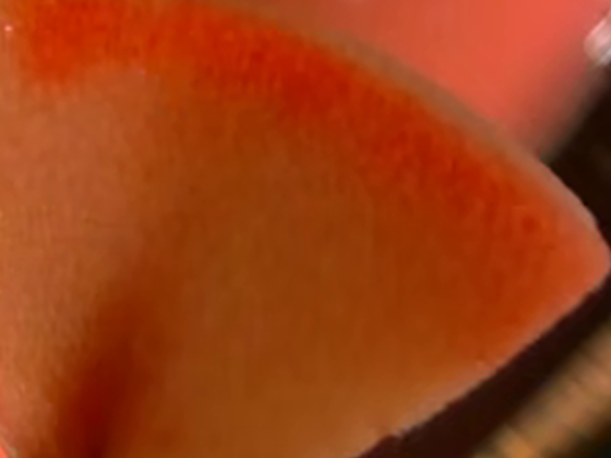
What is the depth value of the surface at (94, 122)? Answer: 8.7 cm.
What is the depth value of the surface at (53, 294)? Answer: 8.6 cm.
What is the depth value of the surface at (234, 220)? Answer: 8.5 cm.
